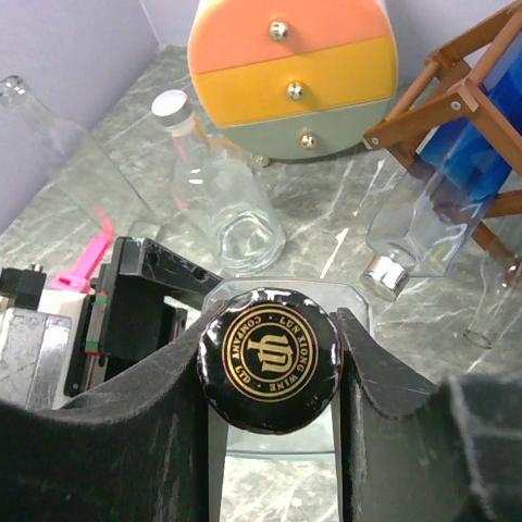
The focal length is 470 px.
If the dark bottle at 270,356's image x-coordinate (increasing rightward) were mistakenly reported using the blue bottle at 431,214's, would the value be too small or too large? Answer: too large
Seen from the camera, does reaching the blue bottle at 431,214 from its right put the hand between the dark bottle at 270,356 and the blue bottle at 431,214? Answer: no
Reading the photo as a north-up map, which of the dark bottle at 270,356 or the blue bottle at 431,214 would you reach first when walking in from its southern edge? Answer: the dark bottle
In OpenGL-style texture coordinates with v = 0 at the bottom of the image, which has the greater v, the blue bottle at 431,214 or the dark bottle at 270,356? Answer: the blue bottle
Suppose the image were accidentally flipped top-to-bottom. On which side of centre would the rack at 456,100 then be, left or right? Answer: right
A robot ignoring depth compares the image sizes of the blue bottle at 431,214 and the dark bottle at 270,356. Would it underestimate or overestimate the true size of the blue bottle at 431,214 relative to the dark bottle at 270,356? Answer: underestimate
